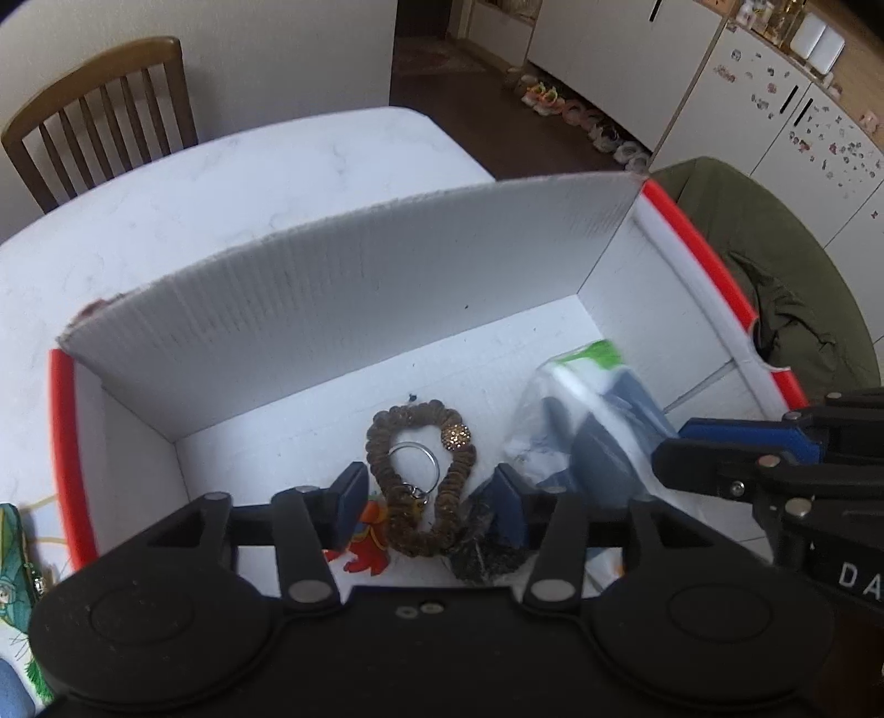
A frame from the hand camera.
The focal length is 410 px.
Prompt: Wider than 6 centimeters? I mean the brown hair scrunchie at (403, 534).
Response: No

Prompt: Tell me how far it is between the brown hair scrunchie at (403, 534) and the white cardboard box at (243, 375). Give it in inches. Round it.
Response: 4 inches

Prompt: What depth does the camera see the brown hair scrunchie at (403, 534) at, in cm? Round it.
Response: 17 centimeters

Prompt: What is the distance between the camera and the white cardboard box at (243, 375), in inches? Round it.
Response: 7 inches

